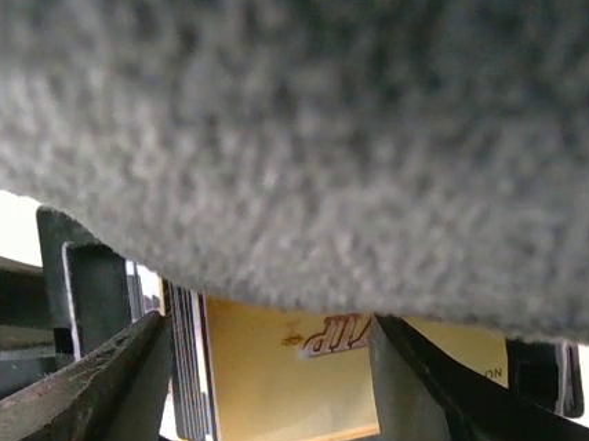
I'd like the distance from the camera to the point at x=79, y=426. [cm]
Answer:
8.2 cm
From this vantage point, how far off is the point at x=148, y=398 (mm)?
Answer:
125 mm
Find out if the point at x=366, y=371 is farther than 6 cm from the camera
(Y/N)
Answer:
Y
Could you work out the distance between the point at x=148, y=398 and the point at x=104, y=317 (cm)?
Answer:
3.6 cm
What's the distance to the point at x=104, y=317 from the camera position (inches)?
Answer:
6.0 in
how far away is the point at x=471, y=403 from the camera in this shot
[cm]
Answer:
8.9 cm
